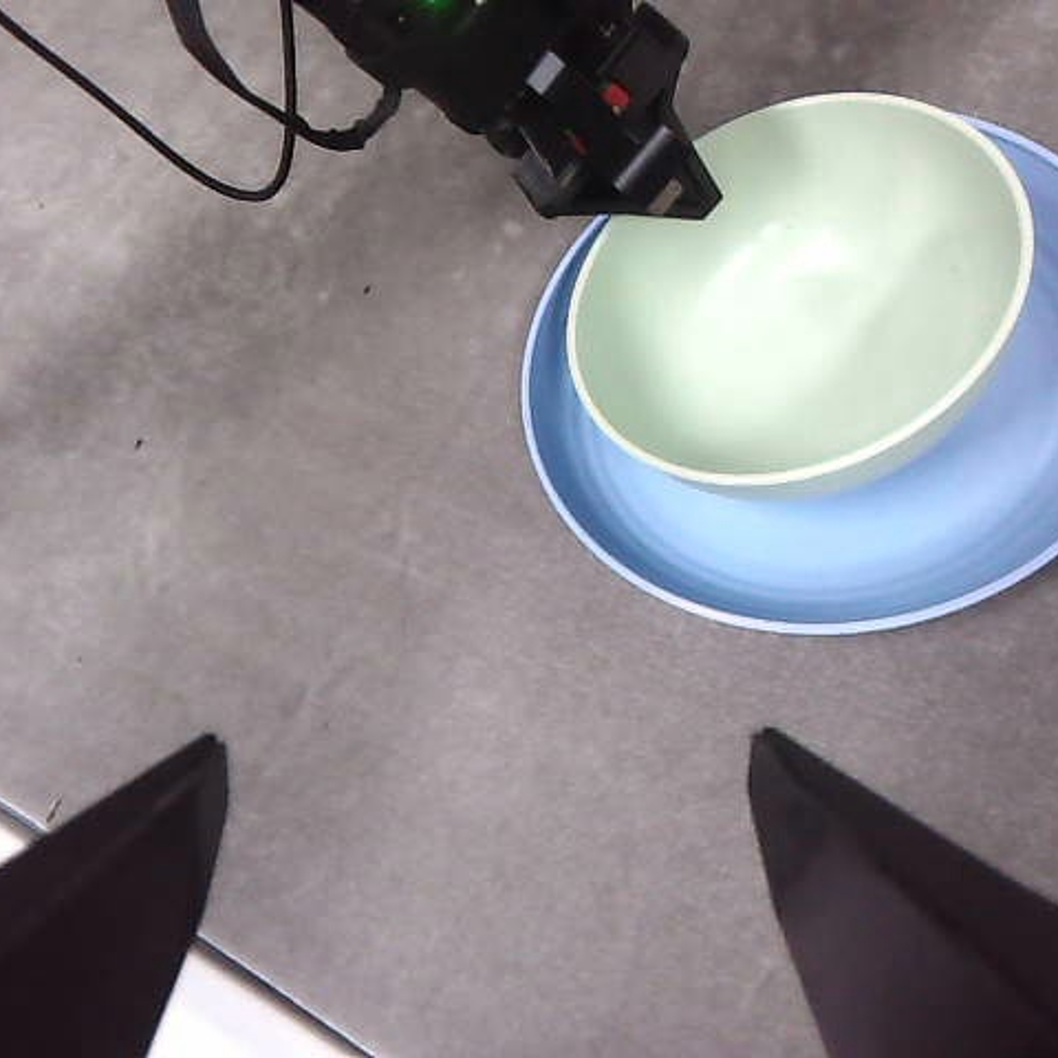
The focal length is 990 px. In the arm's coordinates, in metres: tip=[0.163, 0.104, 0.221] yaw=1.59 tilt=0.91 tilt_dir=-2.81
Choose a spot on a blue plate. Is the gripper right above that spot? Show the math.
Blue plate: at (907, 549)
Going straight down, the gripper lands at: (737, 932)
Offset right in the picture ≈ 0.066 m
Offset up in the picture ≈ 0.109 m
Picture right, in the arm's axes = (cos(yaw), sin(yaw)) = (cos(1.59), sin(1.59)) = (-0.019, 1.000)
Picture up, in the arm's axes = (-sin(yaw), cos(yaw)) = (-1.000, -0.019)
Move = offset right × picture right + offset up × picture up = 0.066 × (-0.019, 1.000) + 0.109 × (-1.000, -0.019) = (-0.110, 0.064) m
New position = tip + move = (0.163, 0.104) + (-0.110, 0.064) = (0.053, 0.168) m
Distance to move = √((-0.110)² + 0.064²) = 0.127 m
Lined up (within 0.02 m)? 0.127 ≥ 0.02, so no
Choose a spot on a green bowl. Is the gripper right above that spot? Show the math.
Green bowl: at (790, 342)
Going straight down, the gripper lands at: (737, 932)
Offset right in the picture ≈ 0.042 m
Offset up in the picture ≈ 0.186 m
Picture right, in the arm's axes = (cos(yaw), sin(yaw)) = (cos(1.59), sin(1.59)) = (-0.019, 1.000)
Picture up, in the arm's axes = (-sin(yaw), cos(yaw)) = (-1.000, -0.019)
Move = offset right × picture right + offset up × picture up = 0.042 × (-0.019, 1.000) + 0.186 × (-1.000, -0.019) = (-0.187, 0.038) m
New position = tip + move = (0.163, 0.104) + (-0.187, 0.038) = (-0.024, 0.142) m
Distance to move = √((-0.187)² + 0.038²) = 0.191 m
Lined up (within 0.02 m)? 0.191 ≥ 0.02, so no
